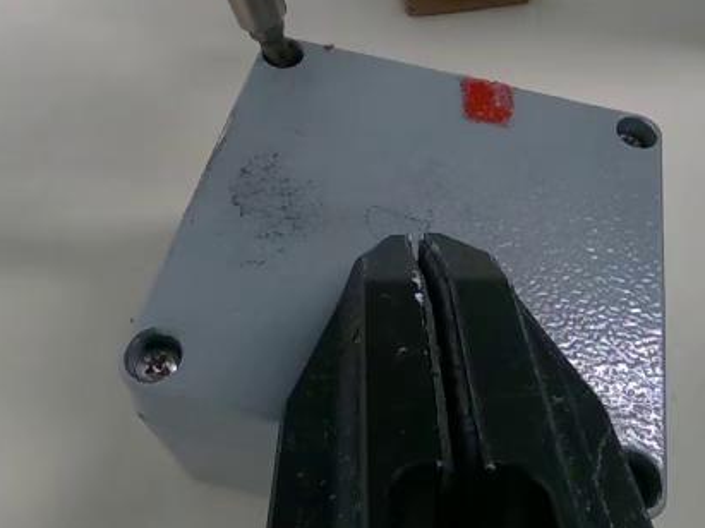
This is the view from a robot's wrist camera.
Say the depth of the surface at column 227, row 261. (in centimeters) 9.7 centimeters, roughly.
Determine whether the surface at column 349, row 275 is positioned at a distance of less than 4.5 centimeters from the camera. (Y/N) N
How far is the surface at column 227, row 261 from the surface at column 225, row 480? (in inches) I'd say 1.8 inches.
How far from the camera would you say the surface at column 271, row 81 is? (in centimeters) The camera is 11.4 centimeters from the surface at column 271, row 81.
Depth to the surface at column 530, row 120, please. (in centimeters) 11.5 centimeters.
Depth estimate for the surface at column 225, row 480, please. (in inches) About 4.7 inches from the camera.
